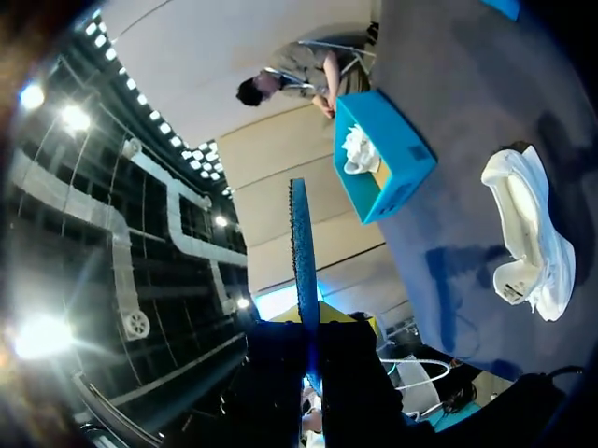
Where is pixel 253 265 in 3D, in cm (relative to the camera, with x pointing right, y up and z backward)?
(-67.7, -41.8, -218.2)

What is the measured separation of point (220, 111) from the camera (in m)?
1.345

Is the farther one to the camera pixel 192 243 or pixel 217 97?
pixel 192 243

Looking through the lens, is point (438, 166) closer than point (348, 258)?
Yes

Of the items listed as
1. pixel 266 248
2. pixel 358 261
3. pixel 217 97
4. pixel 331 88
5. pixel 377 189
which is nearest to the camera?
pixel 377 189

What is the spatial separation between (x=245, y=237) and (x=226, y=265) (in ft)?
14.100

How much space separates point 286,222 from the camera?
2428 mm

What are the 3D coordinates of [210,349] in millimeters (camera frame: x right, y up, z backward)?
(-2984, -3533, -4432)

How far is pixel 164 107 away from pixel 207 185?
16.609 ft

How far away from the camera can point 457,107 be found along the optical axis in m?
0.249

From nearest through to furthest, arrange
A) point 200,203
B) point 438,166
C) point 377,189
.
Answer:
point 438,166, point 377,189, point 200,203

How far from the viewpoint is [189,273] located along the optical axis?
4.595m

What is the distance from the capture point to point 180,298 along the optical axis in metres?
4.074

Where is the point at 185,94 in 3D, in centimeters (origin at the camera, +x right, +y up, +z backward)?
(-95.8, 101.8, -99.1)

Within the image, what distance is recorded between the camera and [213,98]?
117.9 cm

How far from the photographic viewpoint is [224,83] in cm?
109.1

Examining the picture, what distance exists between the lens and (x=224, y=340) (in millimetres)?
5106

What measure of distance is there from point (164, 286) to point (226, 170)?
3.555 m

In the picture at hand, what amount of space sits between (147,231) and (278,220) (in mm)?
3707

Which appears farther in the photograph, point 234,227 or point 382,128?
point 234,227

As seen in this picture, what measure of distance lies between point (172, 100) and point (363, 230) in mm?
2278

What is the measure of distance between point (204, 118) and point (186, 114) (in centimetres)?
18.1

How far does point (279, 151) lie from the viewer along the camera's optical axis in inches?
96.72
